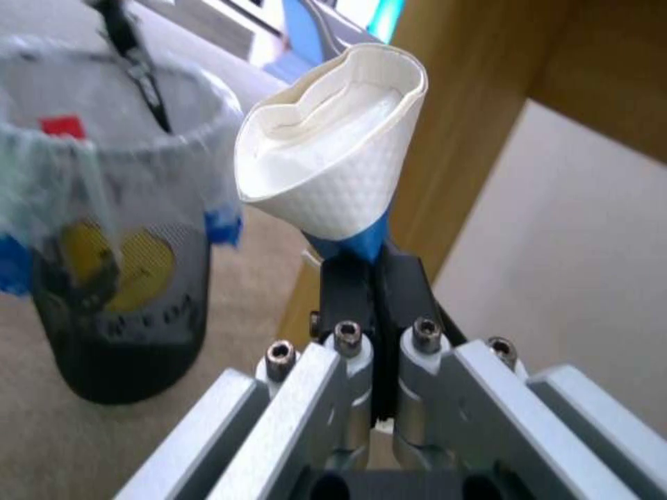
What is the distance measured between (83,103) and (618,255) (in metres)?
1.016

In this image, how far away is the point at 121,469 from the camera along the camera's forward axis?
43.7cm

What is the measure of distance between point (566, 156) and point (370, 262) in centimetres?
95.6

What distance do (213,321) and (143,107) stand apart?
0.334 m

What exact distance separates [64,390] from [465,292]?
99.4 centimetres

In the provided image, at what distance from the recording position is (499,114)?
0.743m

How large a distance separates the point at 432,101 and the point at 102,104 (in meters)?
0.529

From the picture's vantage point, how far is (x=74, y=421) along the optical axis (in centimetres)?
45.0

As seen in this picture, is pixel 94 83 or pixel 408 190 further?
pixel 408 190

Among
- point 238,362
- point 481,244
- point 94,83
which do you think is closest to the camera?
point 94,83

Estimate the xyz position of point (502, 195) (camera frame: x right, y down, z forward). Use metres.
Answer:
(0.501, -0.115, 0.997)

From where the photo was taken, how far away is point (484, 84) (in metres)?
0.687

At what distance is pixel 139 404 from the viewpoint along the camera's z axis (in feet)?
1.645

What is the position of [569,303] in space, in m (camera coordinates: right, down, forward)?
(0.584, 0.104, 0.830)

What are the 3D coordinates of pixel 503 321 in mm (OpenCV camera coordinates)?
(487, 159, 963)

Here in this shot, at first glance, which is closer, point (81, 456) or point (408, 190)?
point (81, 456)

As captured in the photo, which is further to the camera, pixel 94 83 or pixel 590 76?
pixel 590 76

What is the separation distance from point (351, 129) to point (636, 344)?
898mm

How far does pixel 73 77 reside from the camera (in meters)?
0.382

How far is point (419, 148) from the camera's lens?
680 mm

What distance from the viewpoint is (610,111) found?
604mm

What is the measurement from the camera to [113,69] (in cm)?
40.1

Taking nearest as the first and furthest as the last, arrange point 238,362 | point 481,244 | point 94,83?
point 94,83
point 238,362
point 481,244
